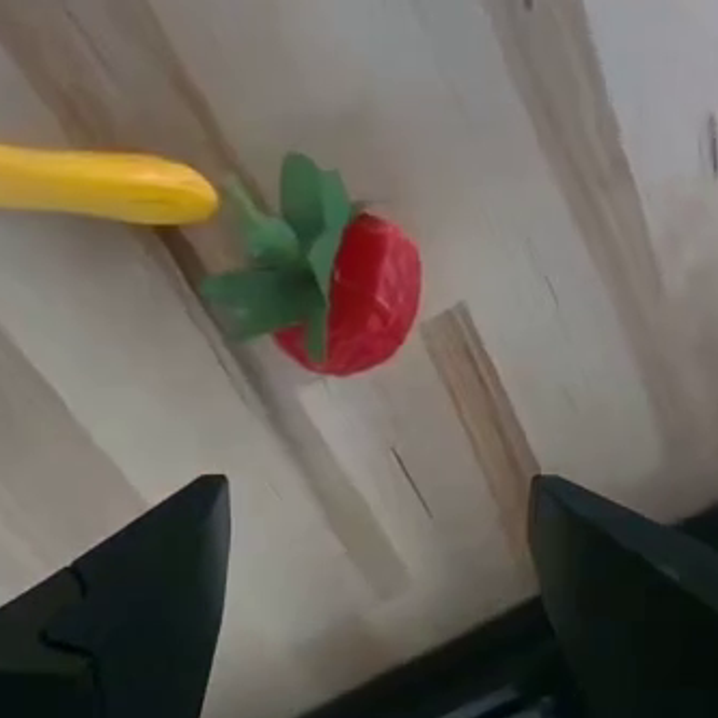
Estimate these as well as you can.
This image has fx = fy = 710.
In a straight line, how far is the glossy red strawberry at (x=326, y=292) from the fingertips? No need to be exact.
around 4 cm
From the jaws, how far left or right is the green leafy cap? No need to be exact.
left by 2 cm
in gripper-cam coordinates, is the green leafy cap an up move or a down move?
up
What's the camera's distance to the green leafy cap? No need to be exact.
around 12 cm
